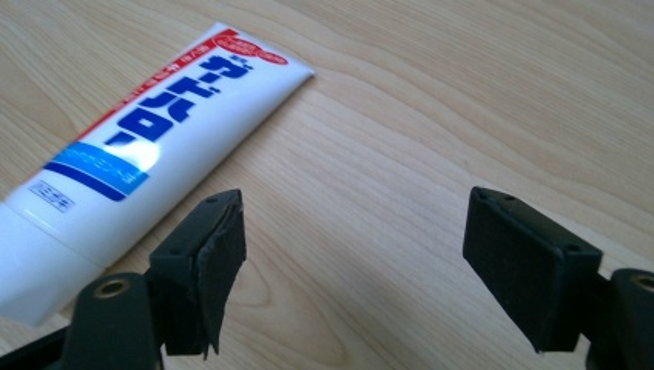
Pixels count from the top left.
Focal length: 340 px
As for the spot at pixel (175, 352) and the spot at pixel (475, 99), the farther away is the spot at pixel (475, 99).
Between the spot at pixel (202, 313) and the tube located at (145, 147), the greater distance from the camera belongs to the tube located at (145, 147).
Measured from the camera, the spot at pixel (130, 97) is five inches away.
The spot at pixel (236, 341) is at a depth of five inches.
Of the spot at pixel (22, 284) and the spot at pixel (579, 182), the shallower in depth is the spot at pixel (22, 284).
